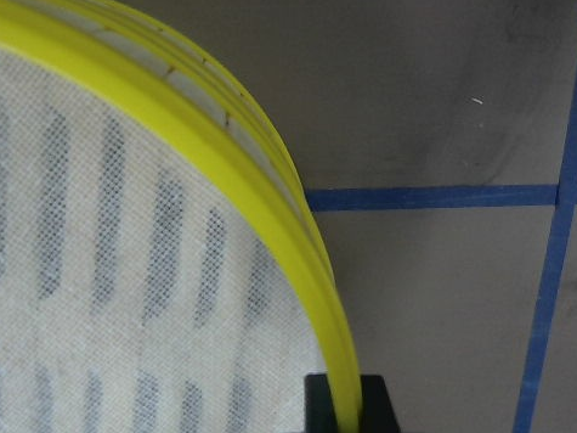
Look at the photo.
Operator: distance camera point column 58, row 378
Use cm. No need to be exact. Digits only.
Robot: 17
Operator: Which is nearer to the camera, would you say: point column 260, row 224 or point column 119, row 114?
Robot: point column 260, row 224
Operator: Checking: how far is point column 152, row 136 from my camera right now, in cm? No need to be exact. Digits only.
Robot: 14
Operator: At what distance from the camera does point column 164, row 183 appear, in cm? No need to be exact. Digits only.
Robot: 15
Operator: Give an estimate of the distance between point column 260, row 224 and point column 152, row 136. Use cm. No need to be exact. Digits only.
Robot: 4
Operator: How far from the camera would you say point column 549, row 99 is, in cm? No need to be exact. Digits only.
Robot: 23
